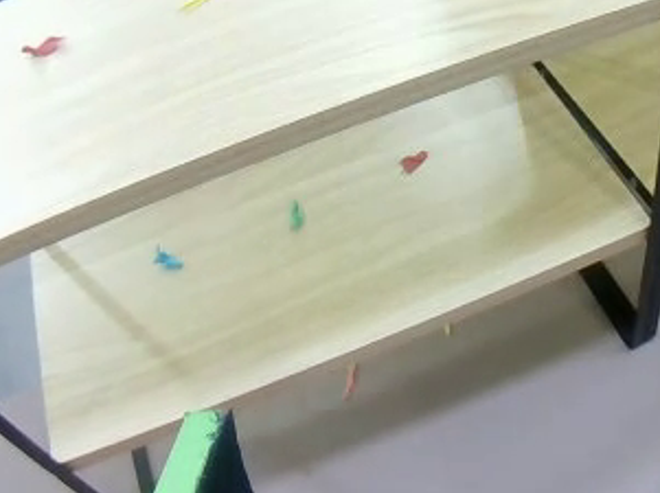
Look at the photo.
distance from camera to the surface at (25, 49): 40 cm
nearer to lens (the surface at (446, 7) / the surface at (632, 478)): the surface at (446, 7)
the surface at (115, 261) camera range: 55 cm
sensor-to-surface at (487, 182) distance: 51 cm
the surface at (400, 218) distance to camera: 51 cm
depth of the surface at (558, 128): 53 cm
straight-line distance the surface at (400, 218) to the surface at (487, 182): 6 cm
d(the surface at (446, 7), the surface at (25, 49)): 22 cm
